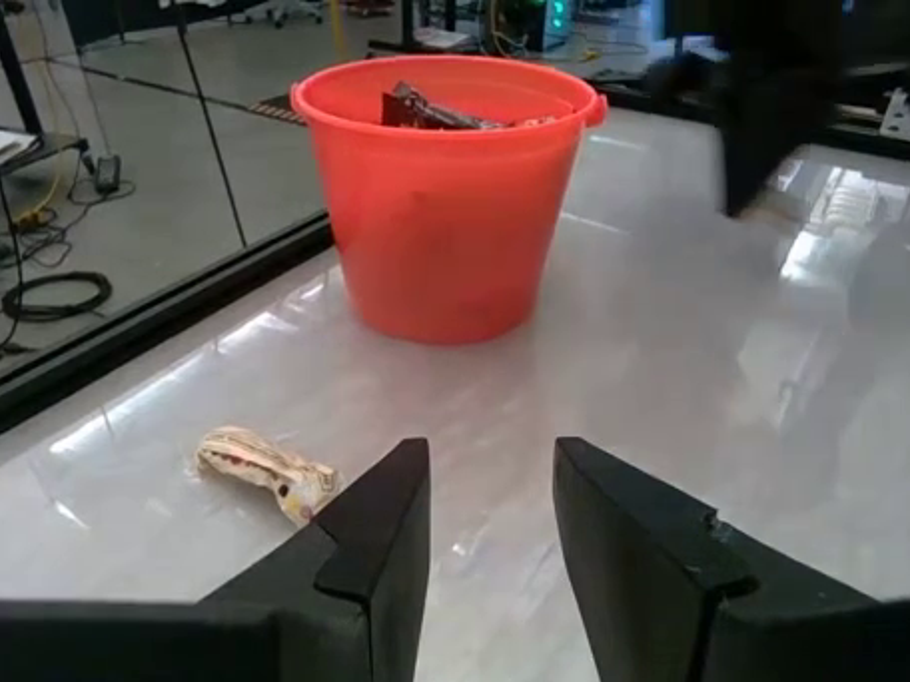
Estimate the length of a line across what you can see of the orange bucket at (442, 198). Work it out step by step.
Physical size: about 16.9 cm
Opposite edges: (449, 56), (449, 341)
Size in the image = 341 - 56 = 285 px
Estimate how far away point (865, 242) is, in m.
0.476
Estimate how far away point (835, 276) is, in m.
0.436
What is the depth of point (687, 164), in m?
0.608
